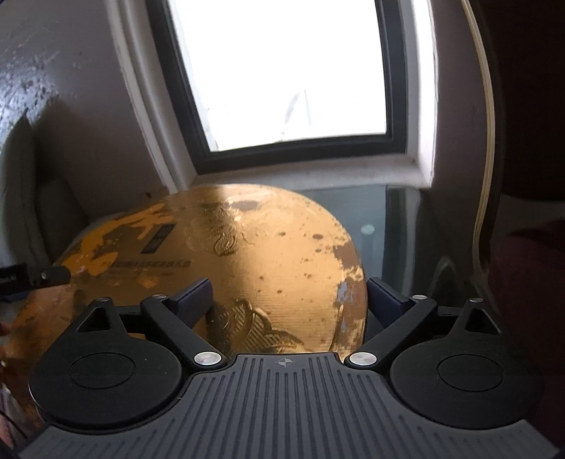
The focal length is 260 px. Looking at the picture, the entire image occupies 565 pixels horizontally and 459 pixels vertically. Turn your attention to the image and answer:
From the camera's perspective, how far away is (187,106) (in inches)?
21.65

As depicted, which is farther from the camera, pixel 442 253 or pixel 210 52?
pixel 210 52

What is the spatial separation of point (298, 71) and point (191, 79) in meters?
0.26

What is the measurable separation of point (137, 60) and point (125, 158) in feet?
0.73

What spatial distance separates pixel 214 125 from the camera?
0.60m

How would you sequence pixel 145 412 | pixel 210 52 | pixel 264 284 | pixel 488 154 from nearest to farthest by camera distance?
1. pixel 145 412
2. pixel 264 284
3. pixel 488 154
4. pixel 210 52

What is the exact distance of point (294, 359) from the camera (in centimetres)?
6.1

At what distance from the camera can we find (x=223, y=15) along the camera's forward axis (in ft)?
1.39

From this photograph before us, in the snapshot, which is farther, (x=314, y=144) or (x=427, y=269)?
(x=314, y=144)

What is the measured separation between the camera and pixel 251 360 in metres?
0.06

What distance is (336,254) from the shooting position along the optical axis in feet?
0.48

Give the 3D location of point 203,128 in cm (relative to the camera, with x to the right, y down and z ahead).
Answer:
(-21.2, -25.9, 59.7)

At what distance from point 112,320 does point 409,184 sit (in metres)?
0.53

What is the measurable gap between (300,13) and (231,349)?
0.60 m

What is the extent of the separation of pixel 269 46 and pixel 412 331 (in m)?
0.60

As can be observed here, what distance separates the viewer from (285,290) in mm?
134

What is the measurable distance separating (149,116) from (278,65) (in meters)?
0.30

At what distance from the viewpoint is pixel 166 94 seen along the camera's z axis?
20.49 inches

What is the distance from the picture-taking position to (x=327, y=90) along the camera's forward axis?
0.52 meters

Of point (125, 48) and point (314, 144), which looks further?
point (314, 144)

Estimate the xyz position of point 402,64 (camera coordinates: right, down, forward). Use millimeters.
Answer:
(229, -342, 422)

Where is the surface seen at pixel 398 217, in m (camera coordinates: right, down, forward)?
(0.188, -0.027, 0.427)

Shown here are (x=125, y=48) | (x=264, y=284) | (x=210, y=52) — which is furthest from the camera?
(x=210, y=52)
